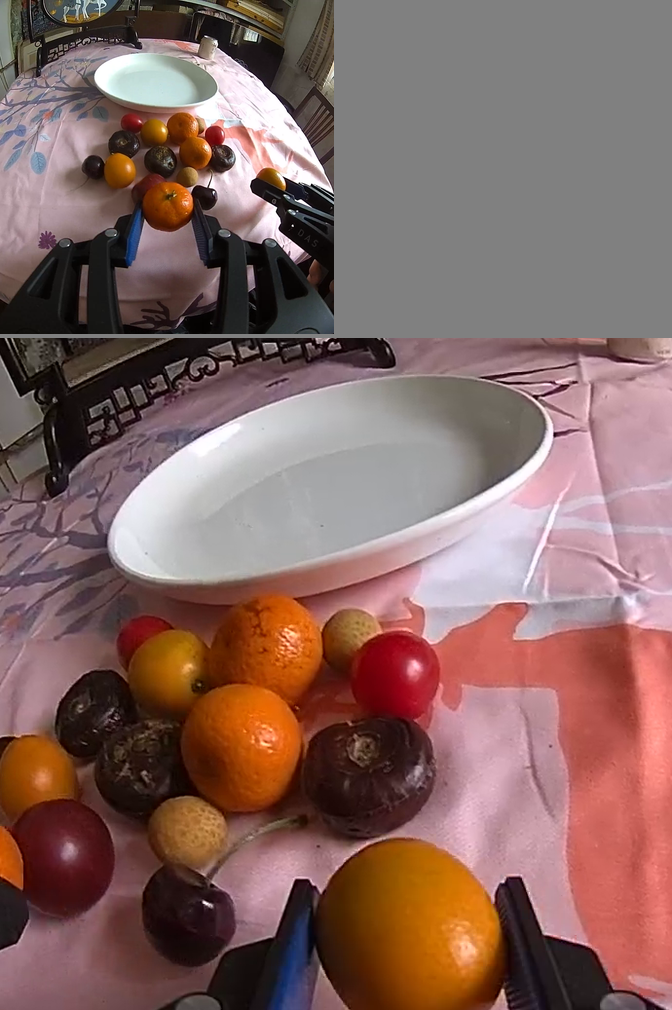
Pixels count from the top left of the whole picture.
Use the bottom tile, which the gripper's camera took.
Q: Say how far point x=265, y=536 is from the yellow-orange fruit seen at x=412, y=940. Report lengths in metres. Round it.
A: 0.26 metres
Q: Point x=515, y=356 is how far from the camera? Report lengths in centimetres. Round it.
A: 49 centimetres
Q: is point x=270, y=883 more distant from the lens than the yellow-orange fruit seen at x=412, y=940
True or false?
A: true
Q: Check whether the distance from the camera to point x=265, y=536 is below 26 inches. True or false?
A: true
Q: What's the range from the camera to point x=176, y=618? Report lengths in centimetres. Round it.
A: 30 centimetres
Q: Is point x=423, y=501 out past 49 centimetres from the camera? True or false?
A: false
